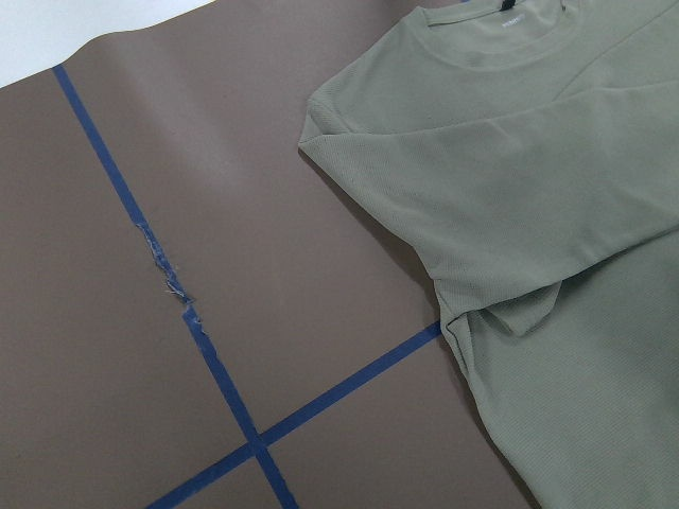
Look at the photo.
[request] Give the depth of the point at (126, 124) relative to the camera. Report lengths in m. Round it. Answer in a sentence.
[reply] Measured from the camera, the point at (126, 124) is 0.45 m away.
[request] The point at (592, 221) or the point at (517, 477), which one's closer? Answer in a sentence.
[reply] Of the point at (517, 477) and the point at (592, 221), the lower depth value goes to the point at (517, 477).
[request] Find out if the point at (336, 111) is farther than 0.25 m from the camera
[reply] Yes
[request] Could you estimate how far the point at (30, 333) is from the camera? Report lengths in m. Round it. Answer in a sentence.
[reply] The range from the camera to the point at (30, 333) is 0.37 m.
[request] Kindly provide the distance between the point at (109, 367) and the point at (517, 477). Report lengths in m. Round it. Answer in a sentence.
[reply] The direct distance between the point at (109, 367) and the point at (517, 477) works out to 0.30 m.
